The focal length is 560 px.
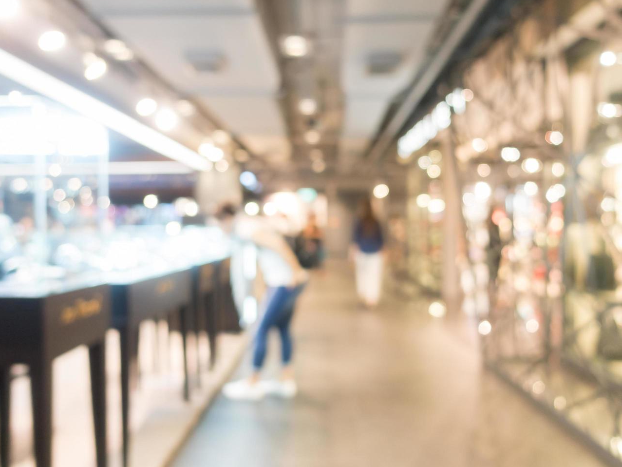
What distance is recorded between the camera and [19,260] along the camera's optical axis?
257 cm

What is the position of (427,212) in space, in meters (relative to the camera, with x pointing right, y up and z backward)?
(2.13, 0.38, -10.27)

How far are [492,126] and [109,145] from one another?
3161mm

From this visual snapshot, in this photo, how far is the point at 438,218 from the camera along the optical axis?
9.72 m

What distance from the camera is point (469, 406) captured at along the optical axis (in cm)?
404

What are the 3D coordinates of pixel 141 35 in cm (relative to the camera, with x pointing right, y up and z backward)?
(-142, 166, -474)

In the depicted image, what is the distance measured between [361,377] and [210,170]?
14.1 ft

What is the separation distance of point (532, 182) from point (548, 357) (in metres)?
1.43

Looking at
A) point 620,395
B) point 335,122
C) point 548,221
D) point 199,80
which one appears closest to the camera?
point 620,395

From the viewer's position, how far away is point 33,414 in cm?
219

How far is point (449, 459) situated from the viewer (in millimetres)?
3111

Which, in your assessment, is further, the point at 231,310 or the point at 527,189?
the point at 231,310

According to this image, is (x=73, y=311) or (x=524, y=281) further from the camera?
(x=524, y=281)

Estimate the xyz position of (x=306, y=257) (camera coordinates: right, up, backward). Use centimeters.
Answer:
(-9, -47, -1129)

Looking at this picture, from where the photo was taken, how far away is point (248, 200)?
33.3 feet

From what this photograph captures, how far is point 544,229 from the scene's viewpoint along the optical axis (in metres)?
4.21

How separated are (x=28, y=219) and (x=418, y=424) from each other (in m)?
2.62

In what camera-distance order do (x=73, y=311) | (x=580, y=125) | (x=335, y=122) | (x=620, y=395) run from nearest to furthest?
(x=73, y=311)
(x=620, y=395)
(x=580, y=125)
(x=335, y=122)

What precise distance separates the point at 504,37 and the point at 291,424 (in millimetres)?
3533

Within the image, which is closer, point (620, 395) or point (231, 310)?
point (620, 395)

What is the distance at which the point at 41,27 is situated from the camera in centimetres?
349

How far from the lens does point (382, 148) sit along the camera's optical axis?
12.8 meters

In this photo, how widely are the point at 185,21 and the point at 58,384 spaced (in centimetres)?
309
